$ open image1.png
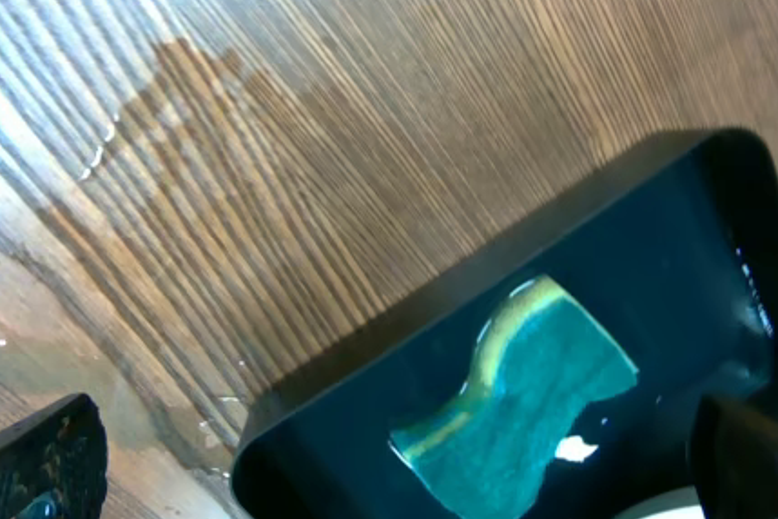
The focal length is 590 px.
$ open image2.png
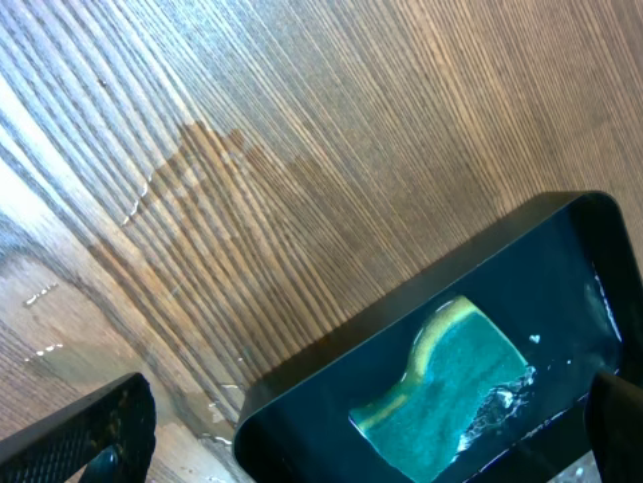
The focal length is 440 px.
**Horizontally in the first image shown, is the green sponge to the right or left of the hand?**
Right

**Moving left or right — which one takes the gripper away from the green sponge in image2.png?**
Left

